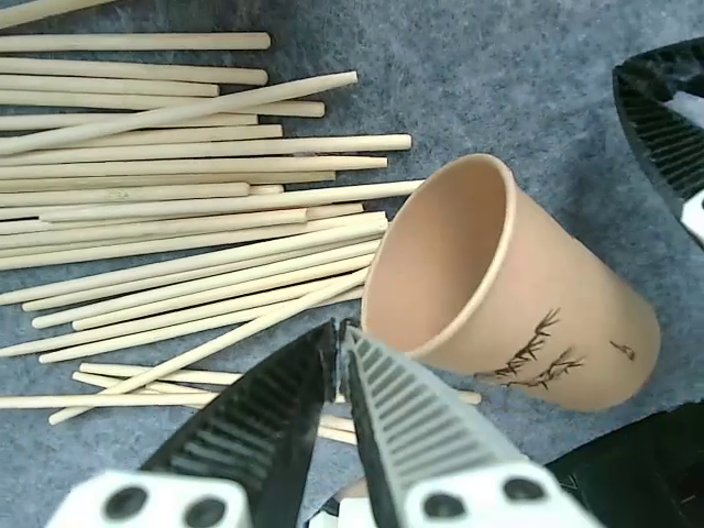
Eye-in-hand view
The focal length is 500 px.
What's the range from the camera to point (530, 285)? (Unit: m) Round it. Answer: From the viewpoint of this photo, point (530, 285) is 0.14 meters away.
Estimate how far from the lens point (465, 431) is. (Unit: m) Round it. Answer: In camera coordinates, point (465, 431) has a depth of 0.09 meters.
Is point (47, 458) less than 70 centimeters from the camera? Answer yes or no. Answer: Yes
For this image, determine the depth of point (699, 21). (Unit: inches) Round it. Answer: Point (699, 21) is at a depth of 7 inches.
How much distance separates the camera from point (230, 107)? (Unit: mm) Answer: The z-distance from the camera to point (230, 107) is 184 millimeters.
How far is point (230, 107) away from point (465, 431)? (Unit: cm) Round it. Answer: The real-world distance between point (230, 107) and point (465, 431) is approximately 14 centimeters.
